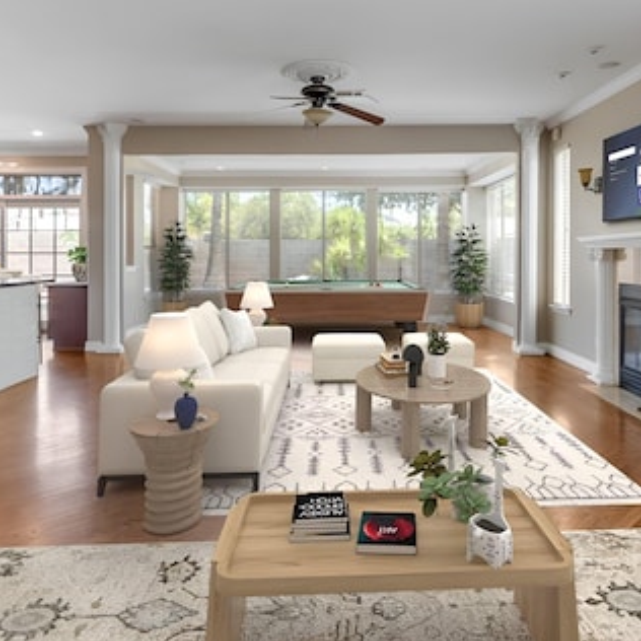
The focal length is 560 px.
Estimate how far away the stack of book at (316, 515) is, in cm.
179.7
